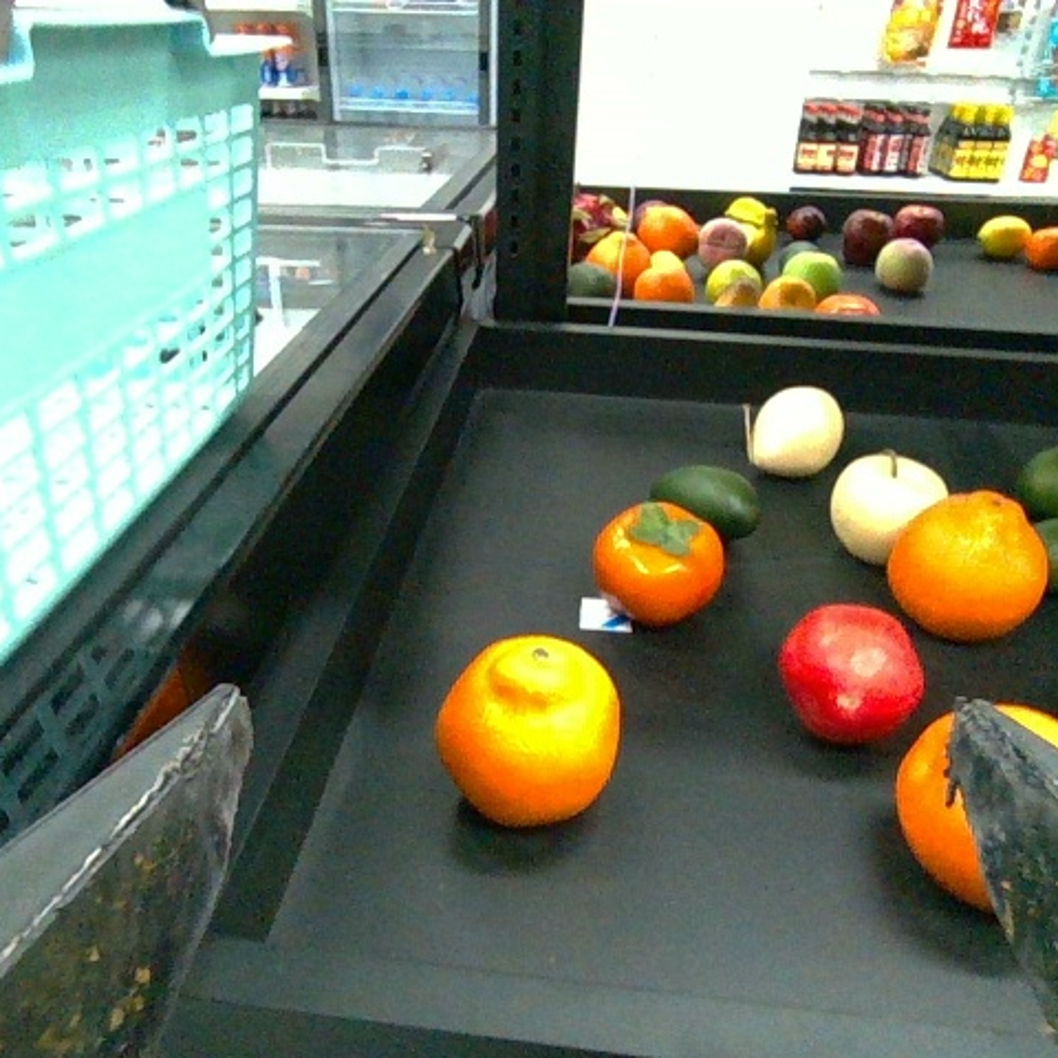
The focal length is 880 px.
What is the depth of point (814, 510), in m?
0.775
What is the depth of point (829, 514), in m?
0.770
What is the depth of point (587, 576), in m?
0.694
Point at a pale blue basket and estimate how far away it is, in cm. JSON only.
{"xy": [14, 333], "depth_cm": 28.4}
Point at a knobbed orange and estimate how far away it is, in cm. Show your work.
Position in the image: (525, 728)
Endpoints: (527, 635), (527, 827)
Apparent span = 827 - 635 = 192 px
True span ≈ 10.1 cm
Depth = focal length · true span / apparent span = 880 · 10.1 / 192 = 46.3 cm
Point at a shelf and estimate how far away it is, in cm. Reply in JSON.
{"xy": [653, 951], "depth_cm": 42.5}
